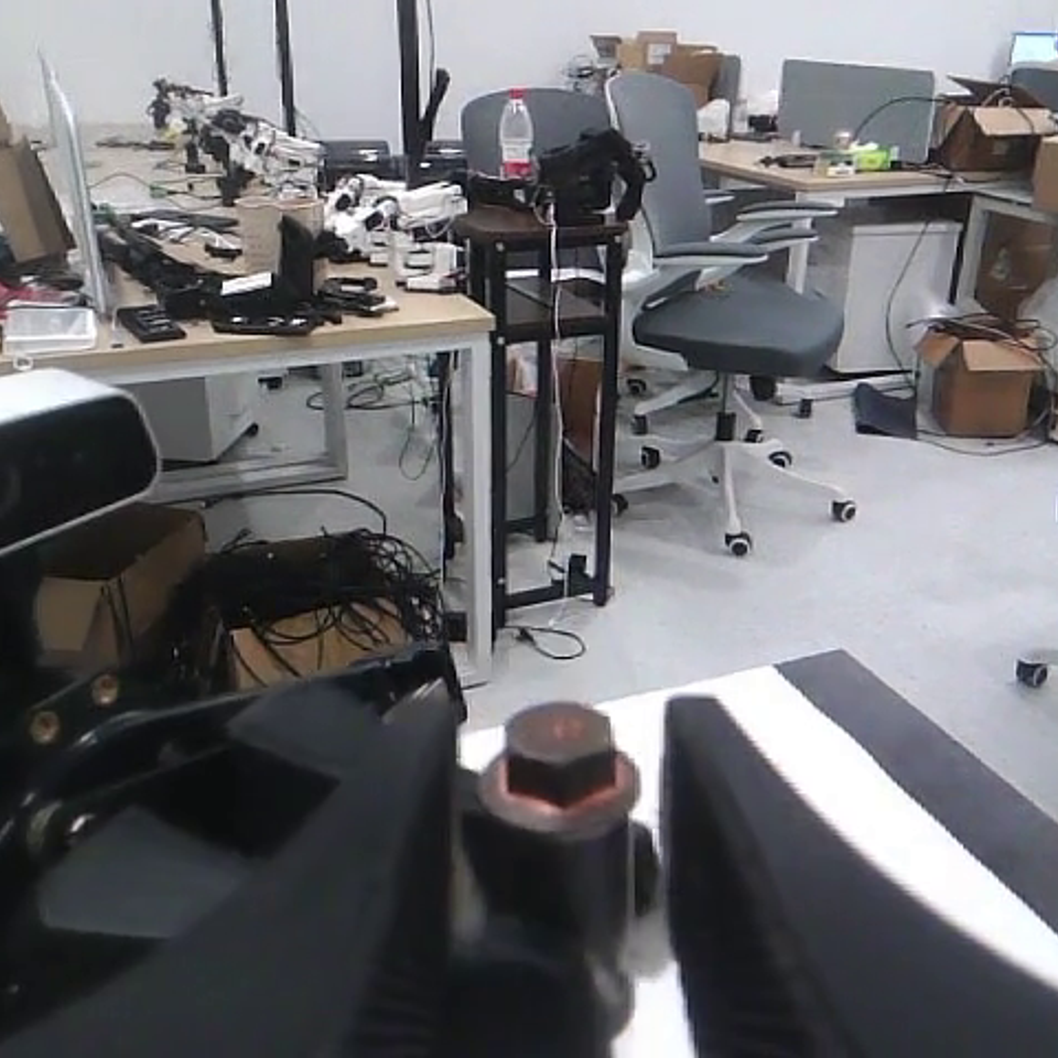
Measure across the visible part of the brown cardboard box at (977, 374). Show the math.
Actual size: about 28.6 cm
Endpoints: (969, 435), (982, 339)
Apparent size = sqrt((982 - 969)^2 + (435 - 339)^2) = 97 px
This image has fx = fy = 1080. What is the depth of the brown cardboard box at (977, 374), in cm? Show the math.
Depth = focal length * actual size / apparent size = 1080 * 28.6 / 97 = 318.4 cm
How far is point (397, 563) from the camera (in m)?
2.131
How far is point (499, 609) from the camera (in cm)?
217.0
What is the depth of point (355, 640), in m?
1.887
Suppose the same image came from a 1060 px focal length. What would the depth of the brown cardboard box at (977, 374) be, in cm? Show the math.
Depth = focal length * actual size / apparent size = 1060 * 28.6 / 97 = 312.5 cm
